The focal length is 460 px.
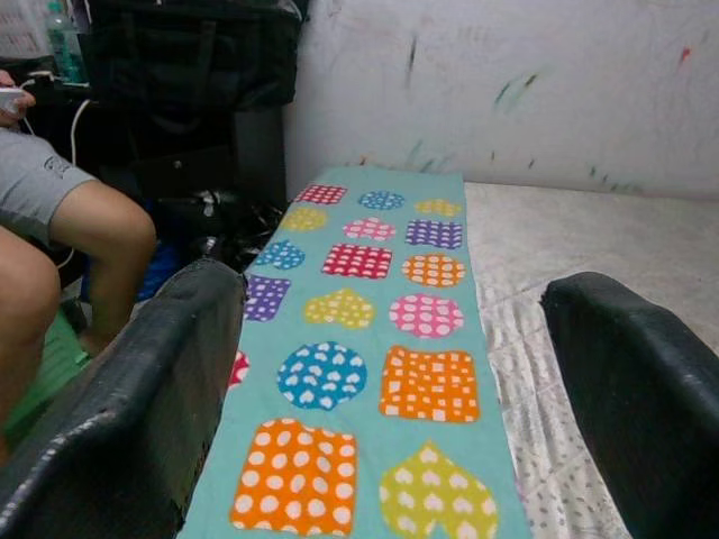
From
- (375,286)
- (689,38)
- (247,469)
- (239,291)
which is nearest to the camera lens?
(239,291)

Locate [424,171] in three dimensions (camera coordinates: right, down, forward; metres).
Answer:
(0.194, -0.289, 1.417)

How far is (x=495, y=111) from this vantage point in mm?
1316

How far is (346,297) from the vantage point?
79.7 centimetres

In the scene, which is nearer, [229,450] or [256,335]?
[229,450]

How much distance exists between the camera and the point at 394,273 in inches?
34.40

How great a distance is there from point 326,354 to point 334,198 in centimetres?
60.6

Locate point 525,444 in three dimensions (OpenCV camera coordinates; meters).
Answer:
(0.193, 0.212, 0.540)

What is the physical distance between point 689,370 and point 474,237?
100.1cm

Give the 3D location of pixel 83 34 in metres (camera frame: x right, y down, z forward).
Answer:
(-0.700, -0.581, 1.152)

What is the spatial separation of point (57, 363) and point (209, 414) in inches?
43.01

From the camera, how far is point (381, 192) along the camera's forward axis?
4.051 ft

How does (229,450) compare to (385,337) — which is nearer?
(229,450)

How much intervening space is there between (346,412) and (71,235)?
619 mm

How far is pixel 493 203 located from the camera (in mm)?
1232

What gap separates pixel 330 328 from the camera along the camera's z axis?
716 millimetres

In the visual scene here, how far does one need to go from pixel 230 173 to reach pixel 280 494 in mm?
842

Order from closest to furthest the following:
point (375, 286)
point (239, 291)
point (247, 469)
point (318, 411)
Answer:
point (239, 291), point (247, 469), point (318, 411), point (375, 286)

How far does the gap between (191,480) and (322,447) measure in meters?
0.479

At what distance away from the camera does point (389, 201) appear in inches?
46.56

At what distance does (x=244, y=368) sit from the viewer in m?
0.629

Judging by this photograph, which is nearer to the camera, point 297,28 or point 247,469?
point 247,469

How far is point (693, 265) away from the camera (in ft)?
3.141
